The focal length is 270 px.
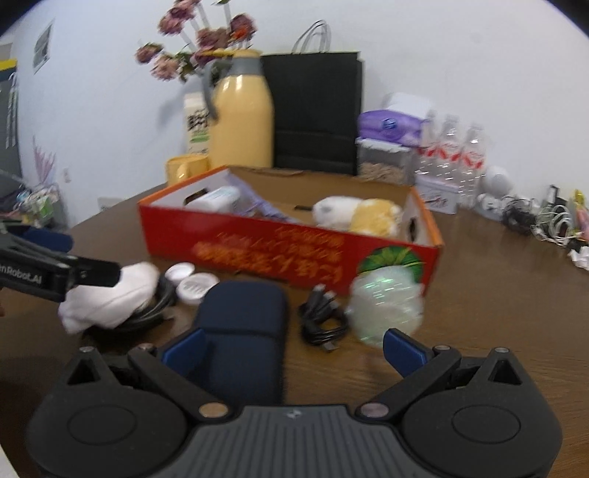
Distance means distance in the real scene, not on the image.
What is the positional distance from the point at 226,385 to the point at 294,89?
2.016 ft

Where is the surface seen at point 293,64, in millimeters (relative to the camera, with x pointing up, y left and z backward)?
(459, 4, -503)

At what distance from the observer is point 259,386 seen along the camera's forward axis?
0.14 metres

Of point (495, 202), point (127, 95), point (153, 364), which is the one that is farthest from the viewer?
point (127, 95)

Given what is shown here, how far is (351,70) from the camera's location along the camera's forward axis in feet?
1.51

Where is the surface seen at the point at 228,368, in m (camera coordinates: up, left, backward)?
(-0.062, 0.041, -0.154)

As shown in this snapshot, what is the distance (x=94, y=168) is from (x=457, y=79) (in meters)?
1.49

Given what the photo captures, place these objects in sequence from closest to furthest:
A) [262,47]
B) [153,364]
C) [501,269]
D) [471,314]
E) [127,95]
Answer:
[153,364], [471,314], [501,269], [262,47], [127,95]

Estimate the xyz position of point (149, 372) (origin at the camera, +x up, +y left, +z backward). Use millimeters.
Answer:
(-32, 43, -68)

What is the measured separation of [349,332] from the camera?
222mm

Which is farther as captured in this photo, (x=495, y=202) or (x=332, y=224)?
(x=495, y=202)

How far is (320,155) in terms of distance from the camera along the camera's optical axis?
583 millimetres

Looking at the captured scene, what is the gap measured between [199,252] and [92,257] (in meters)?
0.18

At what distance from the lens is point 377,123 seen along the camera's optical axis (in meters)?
0.49

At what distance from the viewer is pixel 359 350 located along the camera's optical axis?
206 millimetres

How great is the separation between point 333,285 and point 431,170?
48.5 cm

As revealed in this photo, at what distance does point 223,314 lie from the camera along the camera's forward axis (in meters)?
0.20

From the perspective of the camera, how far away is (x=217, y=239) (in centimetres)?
26.8

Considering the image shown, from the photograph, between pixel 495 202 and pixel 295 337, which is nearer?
pixel 295 337

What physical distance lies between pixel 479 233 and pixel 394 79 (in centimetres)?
41.7

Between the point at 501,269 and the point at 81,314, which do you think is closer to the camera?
the point at 81,314

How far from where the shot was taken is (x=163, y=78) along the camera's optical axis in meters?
0.48

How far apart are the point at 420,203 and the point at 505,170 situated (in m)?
0.41
